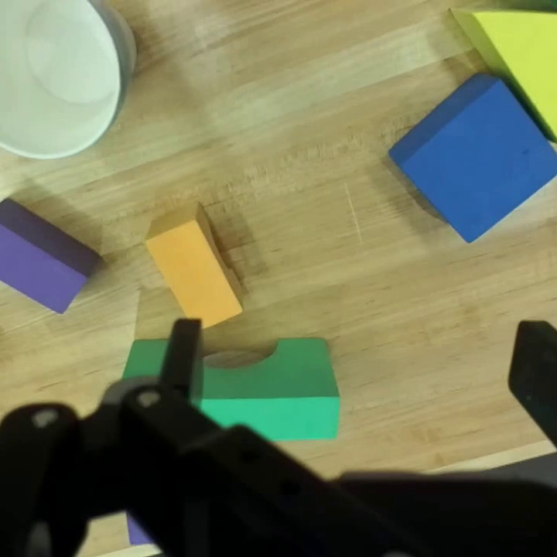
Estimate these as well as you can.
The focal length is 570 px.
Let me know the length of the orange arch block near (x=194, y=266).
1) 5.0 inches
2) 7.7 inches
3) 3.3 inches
3)
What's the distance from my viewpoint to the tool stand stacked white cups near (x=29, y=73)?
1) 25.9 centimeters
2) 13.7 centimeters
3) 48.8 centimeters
1)
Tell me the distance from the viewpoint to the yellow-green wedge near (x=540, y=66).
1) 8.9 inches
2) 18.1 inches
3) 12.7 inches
3)
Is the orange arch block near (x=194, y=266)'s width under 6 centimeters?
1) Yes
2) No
1)
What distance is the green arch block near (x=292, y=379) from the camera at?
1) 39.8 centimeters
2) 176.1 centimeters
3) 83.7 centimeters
1)
